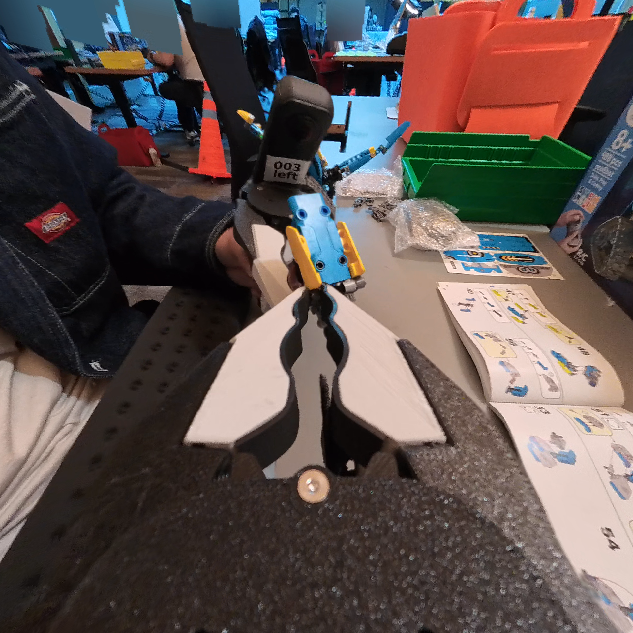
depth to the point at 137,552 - 4 centimetres
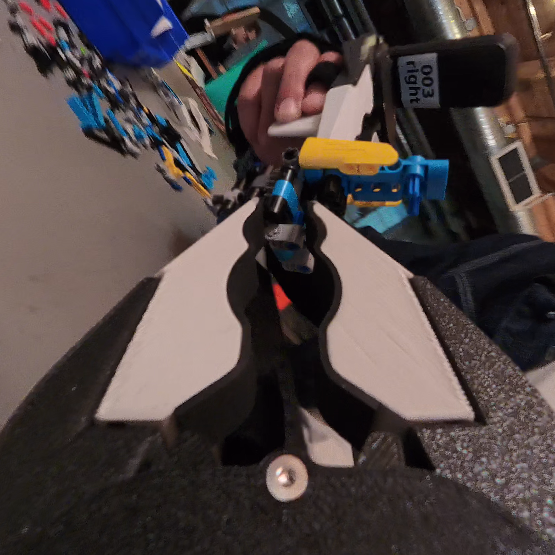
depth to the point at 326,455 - 36 centimetres
